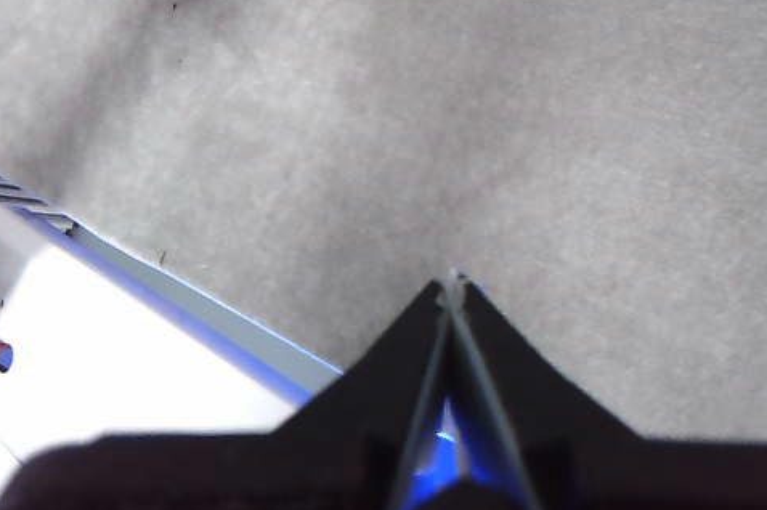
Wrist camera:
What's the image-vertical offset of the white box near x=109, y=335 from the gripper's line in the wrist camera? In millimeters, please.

down by 191

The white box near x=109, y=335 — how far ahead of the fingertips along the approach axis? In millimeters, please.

260

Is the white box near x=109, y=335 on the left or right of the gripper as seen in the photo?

left

